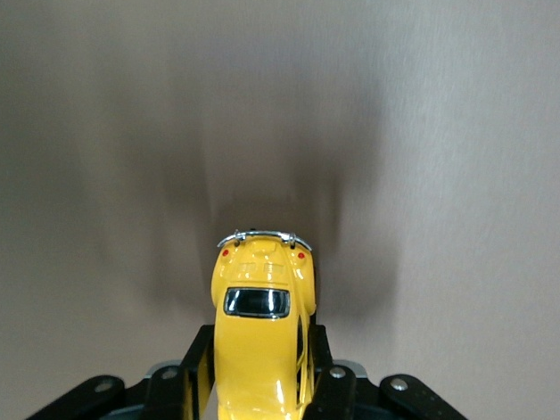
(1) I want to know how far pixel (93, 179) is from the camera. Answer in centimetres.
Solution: 16.0 cm.
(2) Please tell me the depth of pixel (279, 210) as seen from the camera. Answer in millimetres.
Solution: 151 mm.
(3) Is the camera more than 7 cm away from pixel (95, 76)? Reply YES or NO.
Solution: YES.
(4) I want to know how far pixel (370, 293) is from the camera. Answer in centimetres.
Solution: 15.5 cm.
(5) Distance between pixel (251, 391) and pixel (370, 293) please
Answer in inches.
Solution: 2.6 in.
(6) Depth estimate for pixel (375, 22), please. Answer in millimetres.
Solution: 127 mm.
